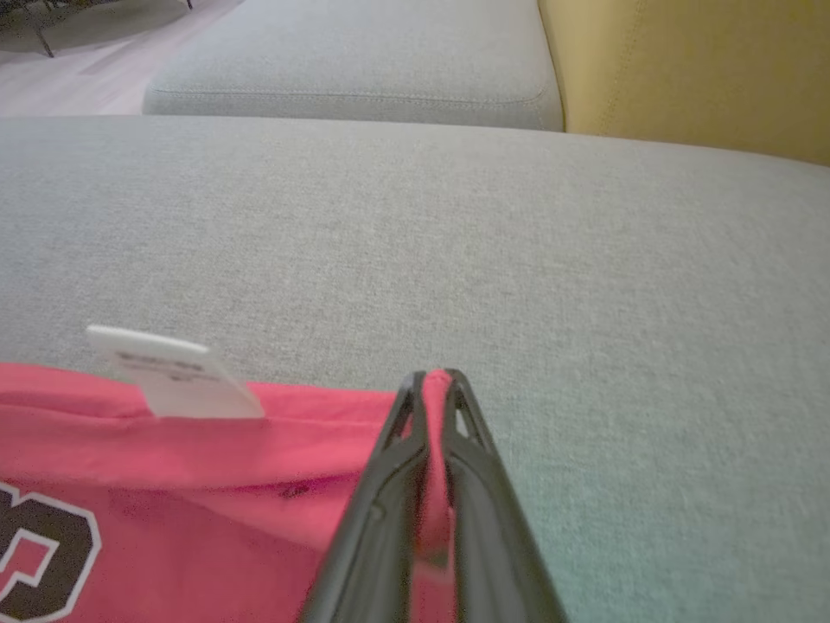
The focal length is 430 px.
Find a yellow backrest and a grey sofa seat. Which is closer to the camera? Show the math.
Yellow backrest: pixel (769, 76), depth ≈ 38.9 cm
Grey sofa seat: pixel (439, 61), depth ≈ 52.0 cm
Depths: 38.9 < 52.0
Closer to the camera: yellow backrest
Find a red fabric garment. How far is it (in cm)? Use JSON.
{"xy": [82, 509], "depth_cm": 15.7}
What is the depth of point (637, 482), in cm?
16.5
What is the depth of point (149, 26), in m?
1.819
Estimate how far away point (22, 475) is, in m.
0.159
